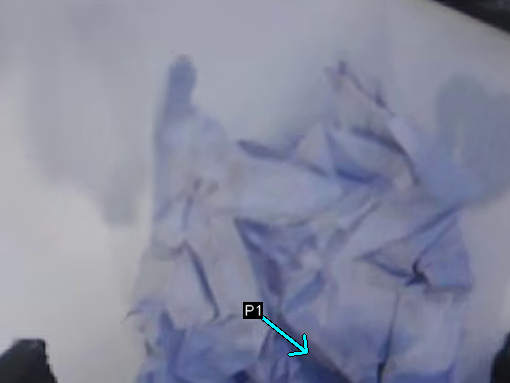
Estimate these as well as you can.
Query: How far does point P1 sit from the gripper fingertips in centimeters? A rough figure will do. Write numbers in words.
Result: one centimetre
